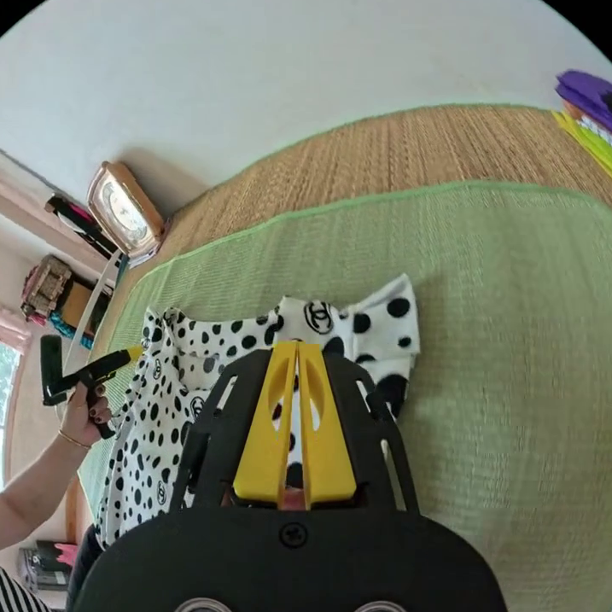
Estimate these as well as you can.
The offset in depth of point 257,136 relative to point 119,503 is 23.5 cm.
The offset in depth of point 456,211 relative to point 479,274 is 3.9 cm.
The offset in depth of point 416,271 relative to point 461,388 is 6.4 cm.
